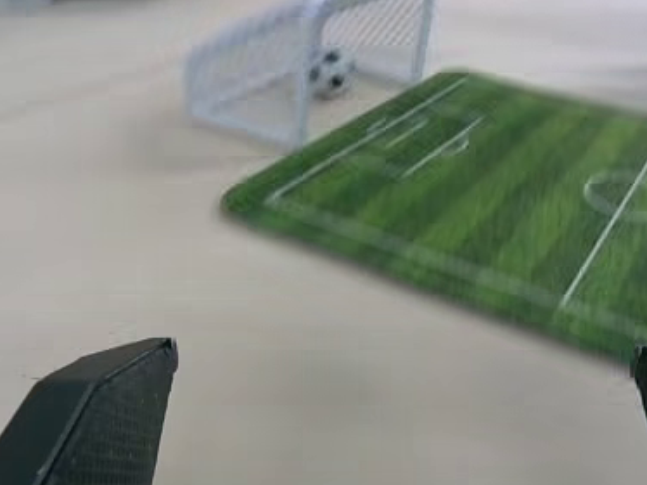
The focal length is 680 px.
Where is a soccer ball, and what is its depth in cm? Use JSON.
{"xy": [333, 70], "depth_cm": 31.9}
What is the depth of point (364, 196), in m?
0.240
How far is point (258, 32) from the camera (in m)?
0.251
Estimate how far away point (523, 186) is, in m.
0.254
